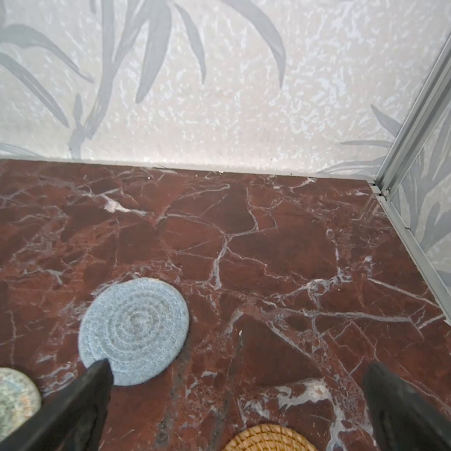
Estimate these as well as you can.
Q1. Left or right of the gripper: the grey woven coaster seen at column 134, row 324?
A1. left

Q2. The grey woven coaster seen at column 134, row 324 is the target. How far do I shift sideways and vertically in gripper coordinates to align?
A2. 9.9 cm to the left; 11.4 cm down

